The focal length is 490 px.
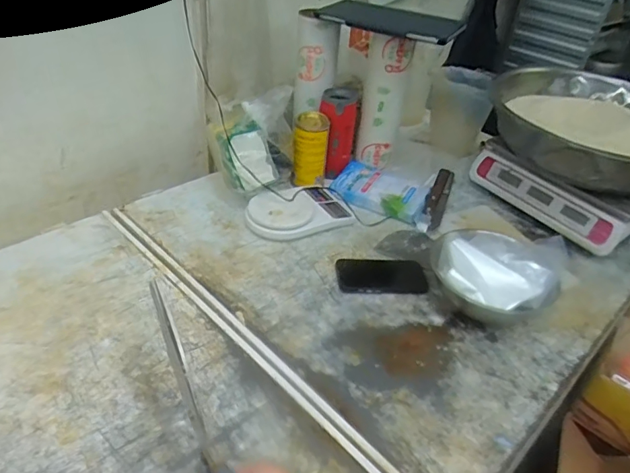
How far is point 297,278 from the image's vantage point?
0.824m

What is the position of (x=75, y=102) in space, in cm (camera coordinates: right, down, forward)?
(-45.0, -25.2, 91.7)

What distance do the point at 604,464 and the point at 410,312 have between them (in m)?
0.709

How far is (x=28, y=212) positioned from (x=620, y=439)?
1.271 meters

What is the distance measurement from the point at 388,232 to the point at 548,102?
47.4 centimetres

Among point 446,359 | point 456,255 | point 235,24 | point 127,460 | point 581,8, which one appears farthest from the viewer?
point 581,8

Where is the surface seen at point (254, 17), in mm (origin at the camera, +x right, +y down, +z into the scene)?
(-123, -447, 997)

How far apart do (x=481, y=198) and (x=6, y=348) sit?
0.936m

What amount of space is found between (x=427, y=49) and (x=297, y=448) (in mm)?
1151

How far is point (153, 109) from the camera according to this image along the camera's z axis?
3.398ft

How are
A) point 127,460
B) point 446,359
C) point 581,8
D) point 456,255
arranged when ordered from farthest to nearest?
point 581,8, point 456,255, point 446,359, point 127,460

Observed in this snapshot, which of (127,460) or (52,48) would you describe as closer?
(127,460)

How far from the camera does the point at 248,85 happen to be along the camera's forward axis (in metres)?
1.057

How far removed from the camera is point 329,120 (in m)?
1.014

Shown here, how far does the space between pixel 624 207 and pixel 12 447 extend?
102.3 centimetres

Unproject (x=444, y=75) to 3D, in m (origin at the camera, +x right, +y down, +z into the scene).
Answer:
(0.354, -0.441, 1.337)

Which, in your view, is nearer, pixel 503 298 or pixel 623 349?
pixel 503 298

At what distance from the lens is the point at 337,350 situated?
70.4 cm

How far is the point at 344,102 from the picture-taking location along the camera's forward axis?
3.299 ft

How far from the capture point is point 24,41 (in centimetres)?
81.4

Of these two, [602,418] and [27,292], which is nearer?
[27,292]

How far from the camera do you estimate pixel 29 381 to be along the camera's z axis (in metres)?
0.622

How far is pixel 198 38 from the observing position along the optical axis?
103.5cm
